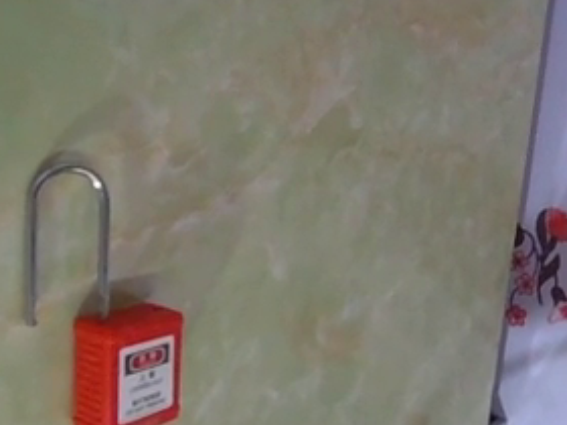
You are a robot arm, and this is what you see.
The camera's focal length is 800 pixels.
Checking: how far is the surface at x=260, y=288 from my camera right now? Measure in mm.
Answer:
390
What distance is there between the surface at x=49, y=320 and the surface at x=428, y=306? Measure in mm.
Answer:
314
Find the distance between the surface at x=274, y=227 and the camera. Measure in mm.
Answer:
391
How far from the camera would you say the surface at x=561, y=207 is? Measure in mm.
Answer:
679
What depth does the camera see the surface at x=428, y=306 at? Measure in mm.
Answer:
546
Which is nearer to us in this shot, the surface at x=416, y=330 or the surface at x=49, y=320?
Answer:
surface at x=49, y=320
